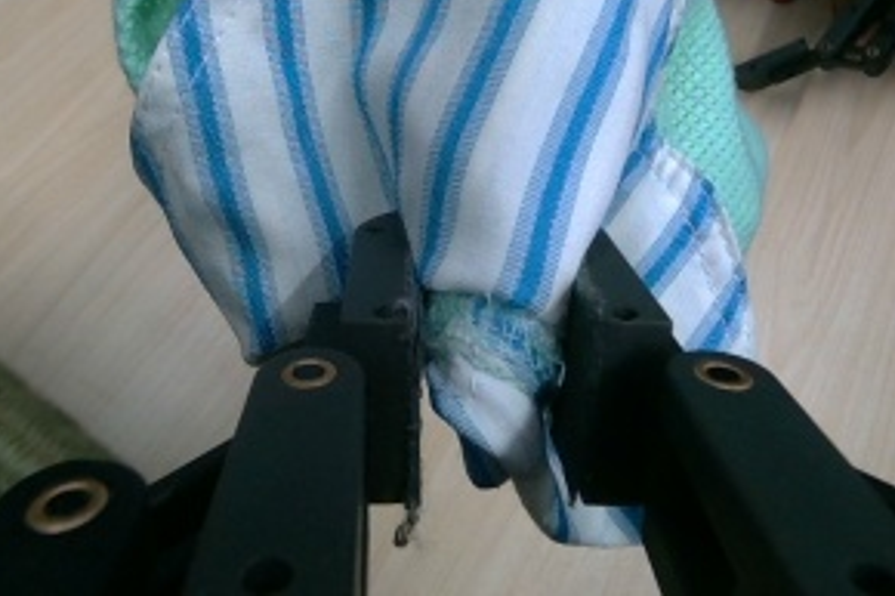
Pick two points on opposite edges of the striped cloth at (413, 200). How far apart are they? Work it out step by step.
Real size ≈ 8.1 cm
Opposite edges: (158, 200), (717, 200)
Apparent size = 717 − 158 = 559 px
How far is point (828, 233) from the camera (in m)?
0.360
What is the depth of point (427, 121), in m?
0.085
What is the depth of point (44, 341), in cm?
28.9
